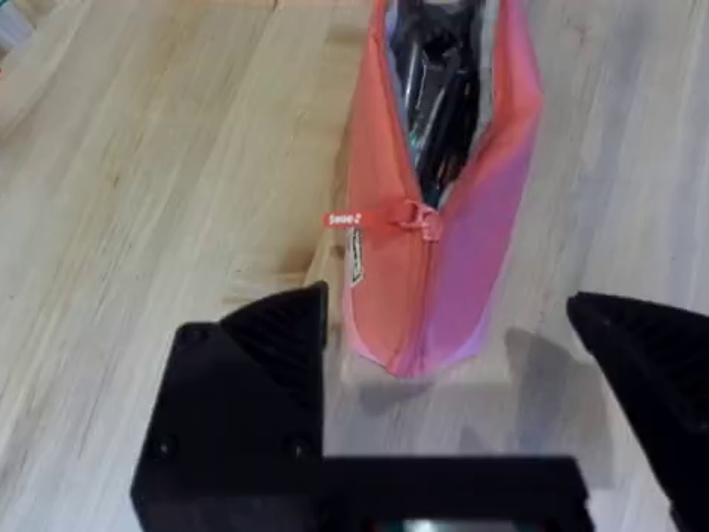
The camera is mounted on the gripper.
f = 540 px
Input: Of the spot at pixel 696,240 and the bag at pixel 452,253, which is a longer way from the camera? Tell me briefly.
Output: Farther: the spot at pixel 696,240
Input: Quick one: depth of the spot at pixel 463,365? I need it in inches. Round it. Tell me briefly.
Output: About 12 inches from the camera.
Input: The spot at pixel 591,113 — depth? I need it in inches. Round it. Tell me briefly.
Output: Approximately 14 inches.
